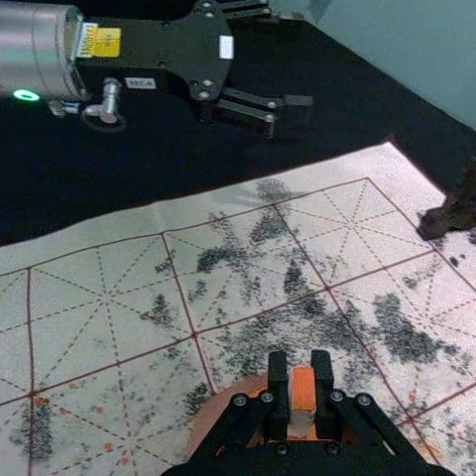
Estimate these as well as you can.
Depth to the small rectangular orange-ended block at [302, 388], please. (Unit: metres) 0.149 metres from the camera.
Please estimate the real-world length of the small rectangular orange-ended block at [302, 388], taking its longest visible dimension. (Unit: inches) It's 0.7 inches long.
